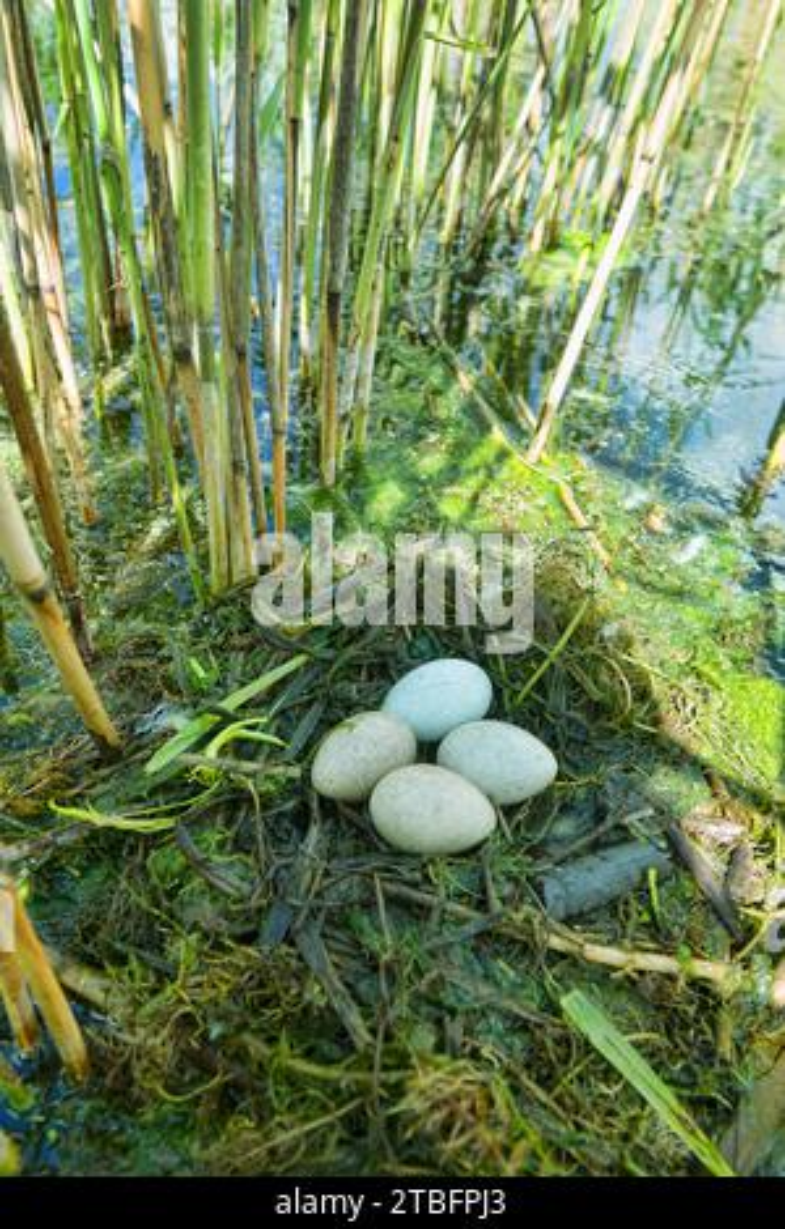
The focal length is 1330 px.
### Compute the depth of the egg at (430, 811) in camera coordinates.
Options: 54.2 cm | 35.4 cm | 23.2 cm
54.2 cm

### Give me the width of the egg at (430, 811), please.
Options: 9.5 cm | 3.6 cm | 2.2 cm | 5.8 cm
3.6 cm

### I'd like the real length of the egg at (430, 811), please.
Options: 20.5 cm | 10.2 cm | 5.1 cm
5.1 cm

### Give your best guess for how wide the green grass blade at (642, 1078) is.
1.0 cm.

### Estimate how far the egg at (430, 811) lies from the green grass blade at (642, 1078) in the physical scene.
Options: 8.2 cm | 5.1 cm | 20.6 cm | 13.0 cm
13.0 cm

